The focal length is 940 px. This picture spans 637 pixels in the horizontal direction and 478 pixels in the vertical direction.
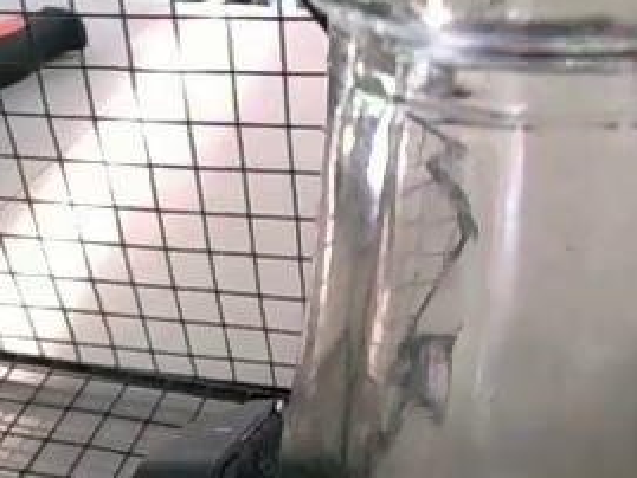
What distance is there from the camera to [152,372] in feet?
1.076

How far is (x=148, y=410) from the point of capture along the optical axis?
0.309m

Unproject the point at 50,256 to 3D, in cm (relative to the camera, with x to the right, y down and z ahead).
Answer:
(-10.9, 0.8, 39.7)

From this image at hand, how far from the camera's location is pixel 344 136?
7.5 centimetres

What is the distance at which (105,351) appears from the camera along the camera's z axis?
0.341 metres

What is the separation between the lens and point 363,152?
2.87 inches

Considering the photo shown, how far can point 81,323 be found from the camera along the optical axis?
0.357 metres

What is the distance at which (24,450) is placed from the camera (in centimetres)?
29.3

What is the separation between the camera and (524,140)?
0.067 meters

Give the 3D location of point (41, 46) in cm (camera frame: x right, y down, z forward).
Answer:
(-16.6, -11.5, 60.3)

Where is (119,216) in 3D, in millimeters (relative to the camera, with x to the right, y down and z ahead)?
(-86, -9, 425)

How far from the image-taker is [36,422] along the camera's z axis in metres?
0.306
